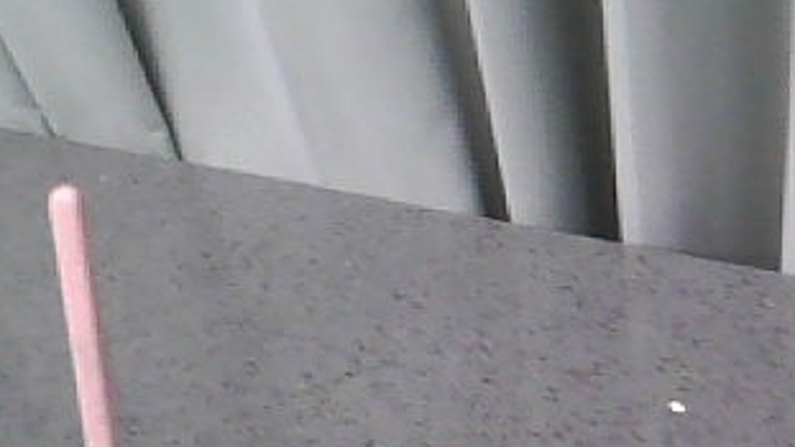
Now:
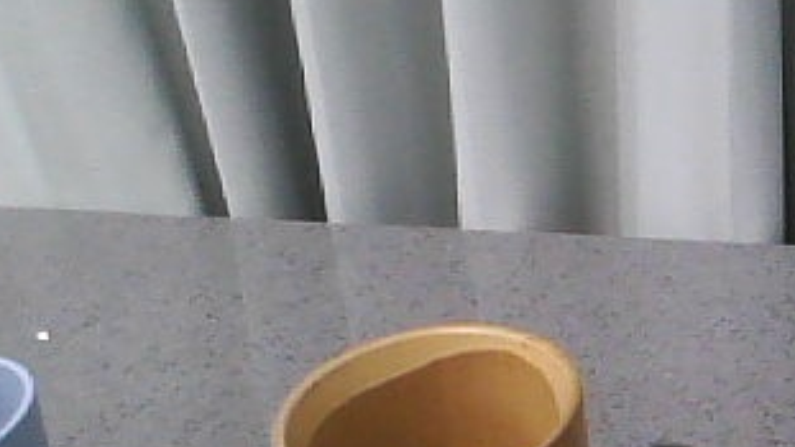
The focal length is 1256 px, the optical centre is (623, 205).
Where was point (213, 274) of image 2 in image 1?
[491, 313]
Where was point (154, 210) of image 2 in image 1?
[427, 201]
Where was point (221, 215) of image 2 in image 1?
[500, 218]
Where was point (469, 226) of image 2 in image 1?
[793, 270]
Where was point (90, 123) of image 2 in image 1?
[361, 105]
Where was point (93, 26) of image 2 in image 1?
out of view
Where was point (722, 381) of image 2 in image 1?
out of view
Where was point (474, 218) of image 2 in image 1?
out of view
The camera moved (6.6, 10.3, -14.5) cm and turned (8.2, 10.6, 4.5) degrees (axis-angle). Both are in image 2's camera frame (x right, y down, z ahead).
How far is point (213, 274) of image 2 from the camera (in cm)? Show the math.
In image 1: (491, 313)
Lens distortion: small
With the camera's turn undone = (491, 313) rotated by (-8.2, -10.6, -4.5) degrees = (259, 526)
Shift in y = 526 - 274 = 252 px
Pixels from centre = 526 - 205 = 321 px
Depth = (focal length * move down - pixels from centre * move ahead) / shift = (1256 * 10.3 - 321 * (-14.5)) / 252 = (12936.8 - (-4654.5)) / 252 = 17591.3 / 252 = 69.8 cm
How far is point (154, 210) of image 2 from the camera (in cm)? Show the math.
In image 1: (427, 201)
Lens distortion: small
With the camera's turn undone = (427, 201) rotated by (-8.2, -10.6, -4.5) degrees = (183, 412)
Shift in y = 412 - 210 = 202 px
Pixels from centre = 412 - 205 = 207 px
Depth = (focal length * move down - pixels from centre * move ahead) / shift = (1256 * 10.3 - 207 * (-14.5)) / 202 = (12936.8 - (-3001.5)) / 202 = 15938.3 / 202 = 78.9 cm
